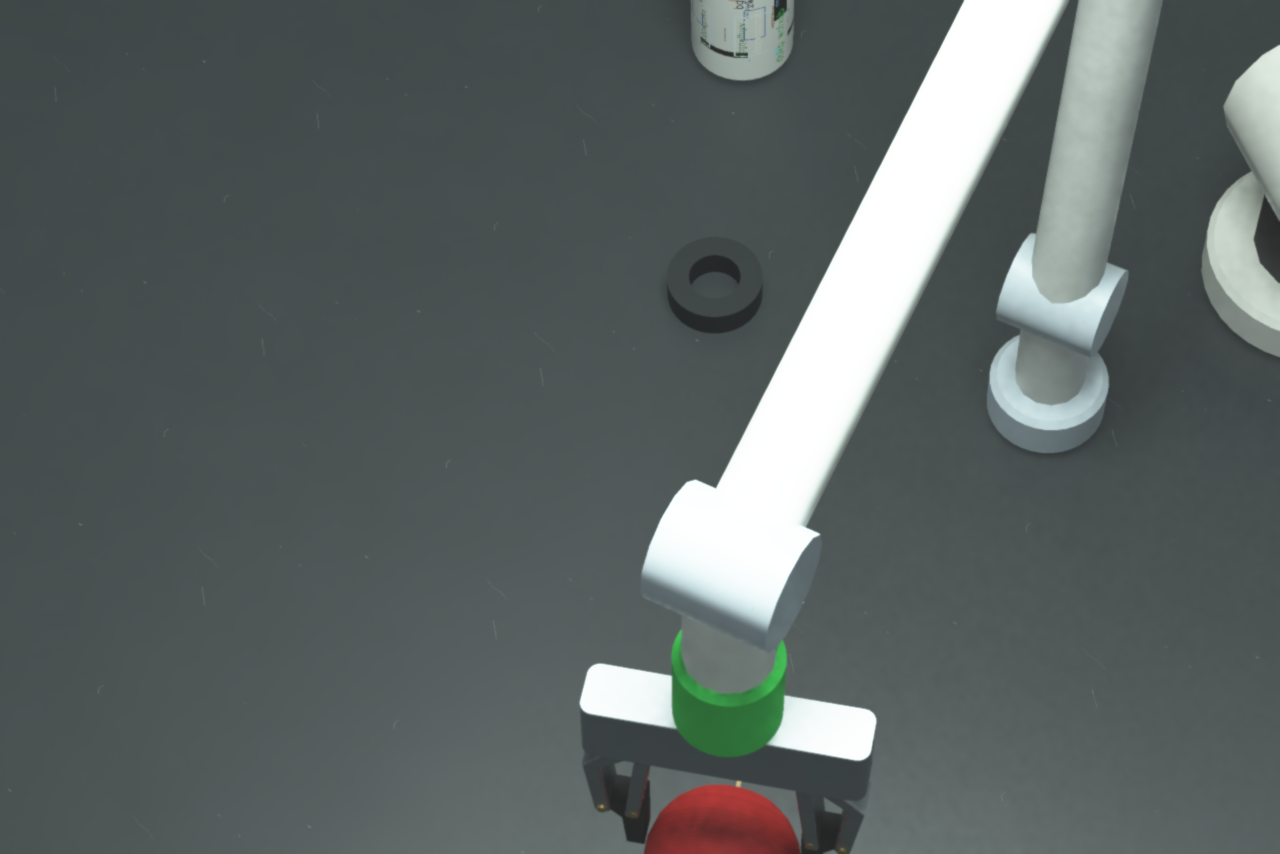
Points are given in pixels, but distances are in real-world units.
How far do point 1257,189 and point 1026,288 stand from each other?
238 mm

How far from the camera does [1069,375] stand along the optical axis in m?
1.832

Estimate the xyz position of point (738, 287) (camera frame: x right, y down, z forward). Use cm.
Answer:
(6.1, -8.6, 192.7)

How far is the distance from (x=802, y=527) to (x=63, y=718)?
65.6 centimetres

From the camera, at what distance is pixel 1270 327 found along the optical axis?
1.887 m

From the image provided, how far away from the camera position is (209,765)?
1.793 metres

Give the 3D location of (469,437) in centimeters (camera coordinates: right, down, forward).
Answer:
(-10.3, 0.6, 190.0)

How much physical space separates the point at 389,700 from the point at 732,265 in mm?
353

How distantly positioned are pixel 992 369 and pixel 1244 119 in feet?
0.684

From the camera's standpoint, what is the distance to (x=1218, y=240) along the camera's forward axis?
6.283ft

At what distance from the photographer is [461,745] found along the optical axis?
1.795m

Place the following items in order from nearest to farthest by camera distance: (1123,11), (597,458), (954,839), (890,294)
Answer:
(890,294) → (1123,11) → (954,839) → (597,458)

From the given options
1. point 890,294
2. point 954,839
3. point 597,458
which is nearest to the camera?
point 890,294

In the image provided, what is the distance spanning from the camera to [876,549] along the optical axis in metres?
1.852

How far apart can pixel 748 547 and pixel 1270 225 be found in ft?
2.265

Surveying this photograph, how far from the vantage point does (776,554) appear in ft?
4.222

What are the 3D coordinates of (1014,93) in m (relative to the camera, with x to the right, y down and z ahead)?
(0.162, -0.144, 1.353)

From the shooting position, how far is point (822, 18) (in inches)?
80.94

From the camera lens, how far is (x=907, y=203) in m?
1.331

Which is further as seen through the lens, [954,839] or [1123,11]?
[954,839]

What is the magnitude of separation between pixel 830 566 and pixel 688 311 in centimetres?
18.9
